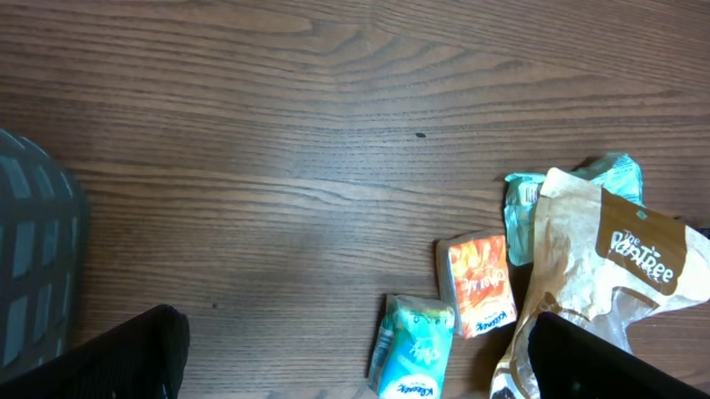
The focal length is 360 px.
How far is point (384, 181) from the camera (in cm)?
28.7
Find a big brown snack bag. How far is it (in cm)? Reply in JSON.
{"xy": [622, 266], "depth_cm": 25.7}
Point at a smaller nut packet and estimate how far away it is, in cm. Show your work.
Position in the image: (472, 266)
Edge pixels: (467, 235), (482, 333)
Size in pixels = √((482 − 467)² + (333 − 235)²) = 99 px
Physical size ≈ 7.6 cm
Depth = focal length × physical size / size in pixels = 360 × 7.6 / 99 = 27.6 cm
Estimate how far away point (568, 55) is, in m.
0.328
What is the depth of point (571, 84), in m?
0.329
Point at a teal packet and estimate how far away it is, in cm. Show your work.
Position in the image: (415, 337)
Edge pixels: (376, 342), (447, 357)
Size in pixels = √((447 − 376)² + (357 − 342)²) = 73 px
Physical size ≈ 5.3 cm
Depth = focal length × physical size / size in pixels = 360 × 5.3 / 73 = 26.1 cm
